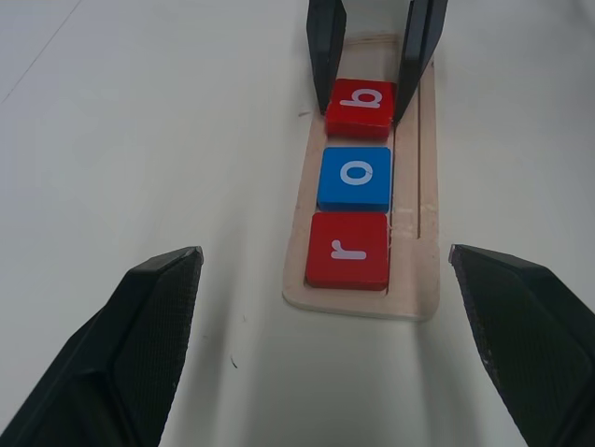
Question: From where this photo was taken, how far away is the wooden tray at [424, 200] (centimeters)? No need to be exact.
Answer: 15cm.

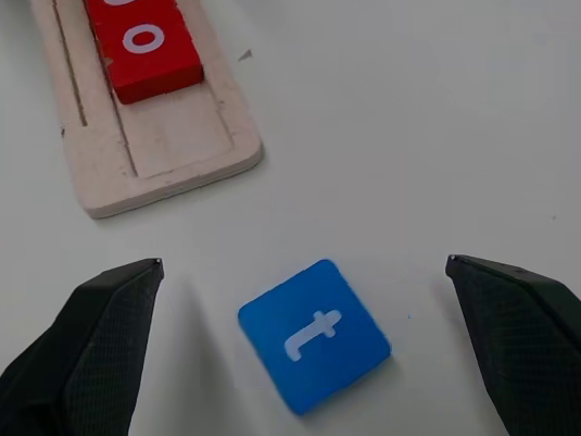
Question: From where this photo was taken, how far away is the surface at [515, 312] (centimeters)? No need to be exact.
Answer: 8cm.

